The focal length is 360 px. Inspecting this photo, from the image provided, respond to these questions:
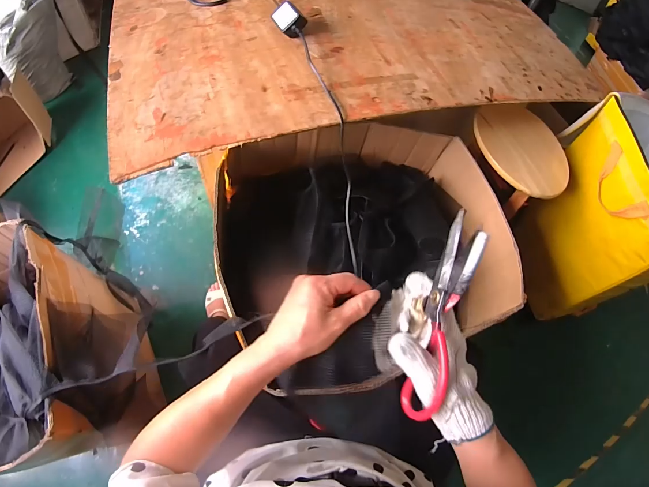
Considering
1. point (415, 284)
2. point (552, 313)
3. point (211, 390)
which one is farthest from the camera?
point (552, 313)

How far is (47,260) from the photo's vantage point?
0.516 m

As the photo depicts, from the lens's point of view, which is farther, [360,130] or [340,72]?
[360,130]

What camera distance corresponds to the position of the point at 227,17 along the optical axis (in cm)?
60.0

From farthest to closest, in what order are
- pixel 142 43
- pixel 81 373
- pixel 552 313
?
1. pixel 552 313
2. pixel 142 43
3. pixel 81 373

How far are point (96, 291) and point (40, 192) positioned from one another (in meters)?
0.857

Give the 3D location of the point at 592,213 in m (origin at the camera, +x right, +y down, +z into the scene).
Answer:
(0.749, -0.092, 0.780)

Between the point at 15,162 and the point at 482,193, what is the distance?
1.895m

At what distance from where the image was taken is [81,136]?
137.8 cm

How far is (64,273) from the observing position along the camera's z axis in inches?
22.36

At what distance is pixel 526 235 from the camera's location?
102.7 centimetres

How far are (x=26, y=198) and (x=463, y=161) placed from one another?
1.594 m

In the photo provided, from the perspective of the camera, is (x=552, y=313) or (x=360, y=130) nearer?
(x=360, y=130)

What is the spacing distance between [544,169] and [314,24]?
618 millimetres

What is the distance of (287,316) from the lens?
32.4 cm

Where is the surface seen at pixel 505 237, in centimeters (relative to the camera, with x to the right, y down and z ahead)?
(36.1, -1.4, 64.3)

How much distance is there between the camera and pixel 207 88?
508 millimetres

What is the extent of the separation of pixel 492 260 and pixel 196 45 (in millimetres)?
722

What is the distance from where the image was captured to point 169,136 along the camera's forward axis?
46.5cm

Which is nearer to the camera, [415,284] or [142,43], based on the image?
[415,284]

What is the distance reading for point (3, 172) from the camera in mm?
1162

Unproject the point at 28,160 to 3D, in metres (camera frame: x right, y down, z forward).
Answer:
(-1.354, -0.409, 1.190)

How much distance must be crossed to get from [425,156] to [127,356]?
2.393 ft
